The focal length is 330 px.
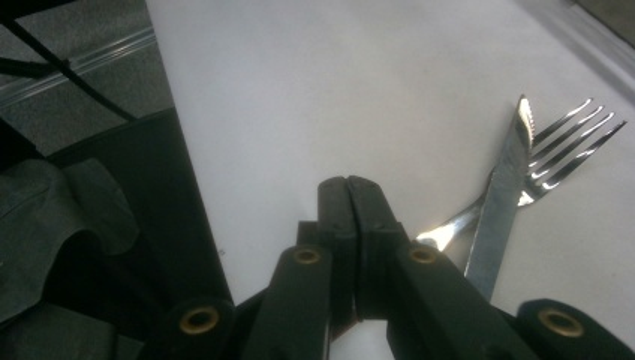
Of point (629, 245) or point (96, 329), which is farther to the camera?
point (96, 329)

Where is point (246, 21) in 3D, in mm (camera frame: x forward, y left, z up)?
(220, 48, 107)

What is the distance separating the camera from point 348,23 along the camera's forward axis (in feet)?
0.685

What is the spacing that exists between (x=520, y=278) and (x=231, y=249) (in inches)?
5.14

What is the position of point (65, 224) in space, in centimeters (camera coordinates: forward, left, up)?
(18.9, 14.7, -2.6)

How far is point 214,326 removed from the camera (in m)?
0.054

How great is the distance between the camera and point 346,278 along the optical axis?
0.077m

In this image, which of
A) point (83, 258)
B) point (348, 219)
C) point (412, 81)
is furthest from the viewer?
point (83, 258)

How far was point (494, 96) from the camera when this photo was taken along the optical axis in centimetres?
17.6

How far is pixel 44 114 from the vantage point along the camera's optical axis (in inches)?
41.91

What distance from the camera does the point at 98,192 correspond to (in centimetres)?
24.9

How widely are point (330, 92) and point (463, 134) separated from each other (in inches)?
3.00

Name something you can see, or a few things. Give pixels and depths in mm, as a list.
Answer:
- knife (506, 203): 146 mm
- fork (568, 147): 160 mm

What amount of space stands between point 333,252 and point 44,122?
1.341 meters

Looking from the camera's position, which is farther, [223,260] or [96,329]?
[96,329]

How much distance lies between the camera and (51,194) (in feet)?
0.650

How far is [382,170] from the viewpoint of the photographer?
6.53 inches

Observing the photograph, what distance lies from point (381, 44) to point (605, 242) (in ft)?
0.498
